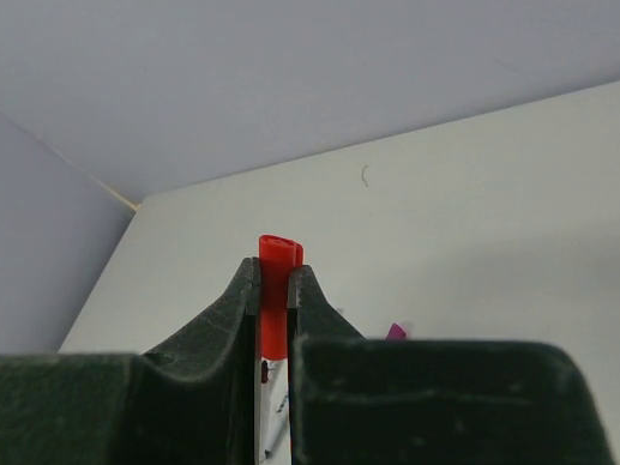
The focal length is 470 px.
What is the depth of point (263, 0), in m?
0.462
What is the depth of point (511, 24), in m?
0.414
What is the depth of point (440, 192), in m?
0.463
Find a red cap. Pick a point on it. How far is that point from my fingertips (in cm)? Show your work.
Where the fingertips would meet: pixel (291, 269), depth ≈ 14.9 cm
Red cap: pixel (281, 254), depth ≈ 14.5 cm
Ahead = object depth − fingertip depth = 14.5 − 14.9 = -0.4 cm
Right of the fingertips ≈ -0.3 cm
Down from the fingertips ≈ -0.5 cm
Distance = √(ahead² + right² + down²) = √((-0.4)² + (-0.3)² + (-0.5)²) = 0.7 cm
